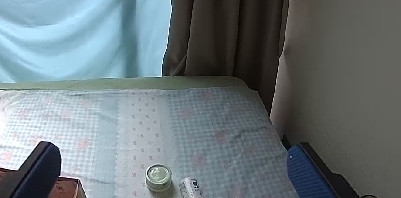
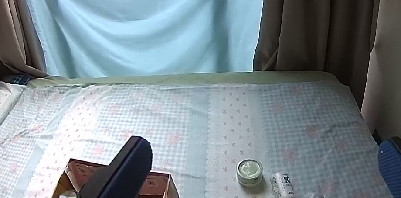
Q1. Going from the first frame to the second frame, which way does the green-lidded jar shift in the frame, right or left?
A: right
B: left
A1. A

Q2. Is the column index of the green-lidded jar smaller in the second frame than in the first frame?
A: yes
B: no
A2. B

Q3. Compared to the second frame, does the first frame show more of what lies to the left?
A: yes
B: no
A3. B

